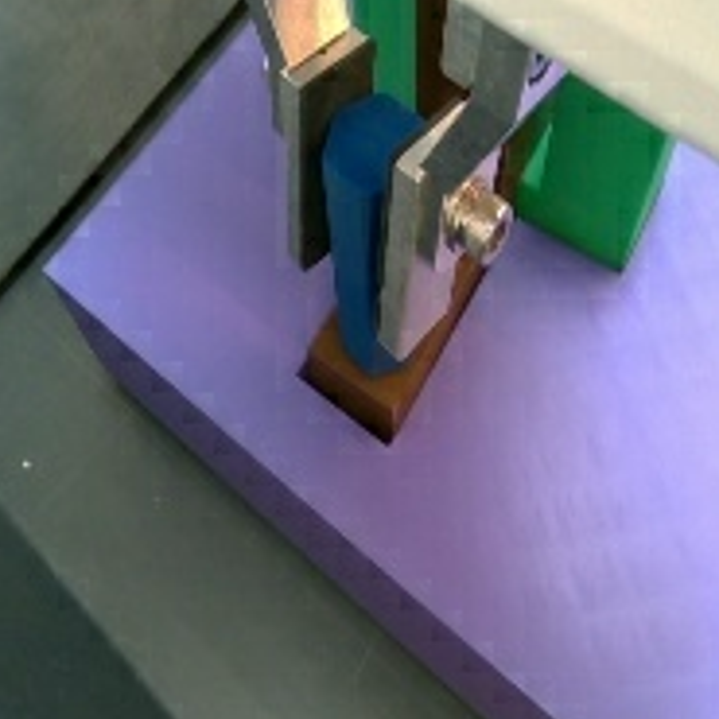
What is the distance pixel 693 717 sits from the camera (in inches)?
5.49

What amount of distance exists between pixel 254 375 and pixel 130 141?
0.181 metres

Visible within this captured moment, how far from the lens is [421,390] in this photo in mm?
180

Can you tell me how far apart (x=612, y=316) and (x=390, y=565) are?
0.088 metres

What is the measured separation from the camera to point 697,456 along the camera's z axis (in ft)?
0.542

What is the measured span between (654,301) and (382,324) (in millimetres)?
94

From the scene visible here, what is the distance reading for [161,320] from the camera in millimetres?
199

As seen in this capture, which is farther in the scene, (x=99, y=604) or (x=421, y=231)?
(x=99, y=604)

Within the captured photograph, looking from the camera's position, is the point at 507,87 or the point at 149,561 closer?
the point at 507,87

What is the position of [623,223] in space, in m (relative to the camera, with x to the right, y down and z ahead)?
(0.075, -0.029, 0.179)

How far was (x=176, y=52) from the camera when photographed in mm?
326

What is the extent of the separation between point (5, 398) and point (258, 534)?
0.128 metres

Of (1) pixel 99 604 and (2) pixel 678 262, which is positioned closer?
(2) pixel 678 262

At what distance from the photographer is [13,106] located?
28.1 cm

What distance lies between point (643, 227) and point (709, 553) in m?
0.077

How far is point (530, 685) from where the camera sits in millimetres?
145

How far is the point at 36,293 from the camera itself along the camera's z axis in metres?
0.280

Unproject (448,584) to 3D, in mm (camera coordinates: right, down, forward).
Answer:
(23, 43, 156)

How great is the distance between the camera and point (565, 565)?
156 millimetres

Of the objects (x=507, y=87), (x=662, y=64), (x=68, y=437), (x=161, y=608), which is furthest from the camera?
(x=68, y=437)

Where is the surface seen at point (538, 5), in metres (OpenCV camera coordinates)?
(0.020, -0.029, 0.069)

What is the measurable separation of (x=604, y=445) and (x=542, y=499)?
0.071ft

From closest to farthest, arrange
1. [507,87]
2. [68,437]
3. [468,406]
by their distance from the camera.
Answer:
1. [507,87]
2. [468,406]
3. [68,437]
